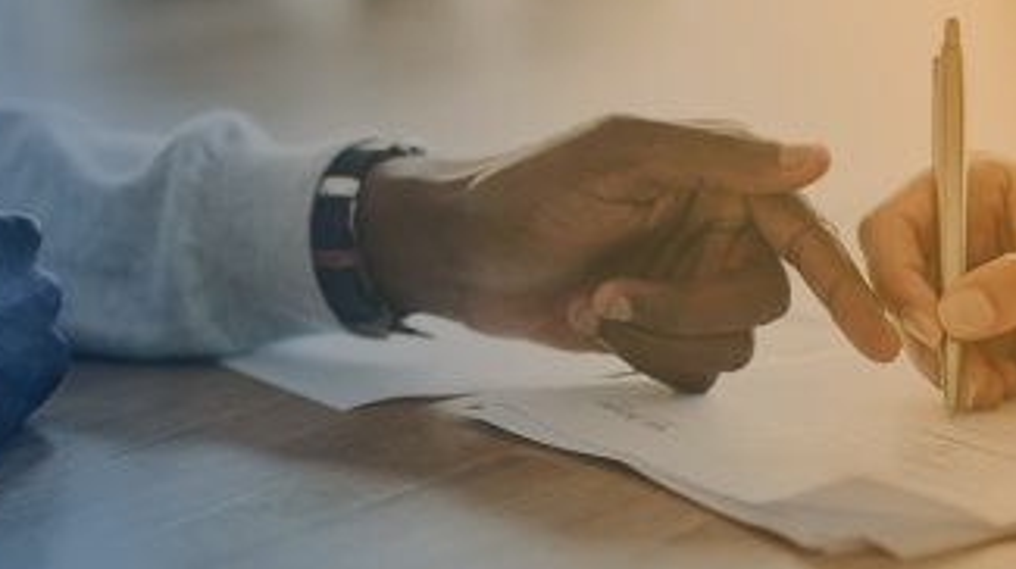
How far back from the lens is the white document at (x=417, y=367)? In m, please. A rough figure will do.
1.5 m.

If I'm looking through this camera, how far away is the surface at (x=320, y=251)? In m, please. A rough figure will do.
1.5 m.

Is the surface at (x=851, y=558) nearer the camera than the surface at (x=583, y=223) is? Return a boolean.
True

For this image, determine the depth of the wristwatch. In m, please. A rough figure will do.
1.5 m.

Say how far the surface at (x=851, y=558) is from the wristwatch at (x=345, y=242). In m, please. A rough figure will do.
0.3 m.

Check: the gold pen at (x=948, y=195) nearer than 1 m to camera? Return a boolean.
False

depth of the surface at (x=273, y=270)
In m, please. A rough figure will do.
1.5 m.

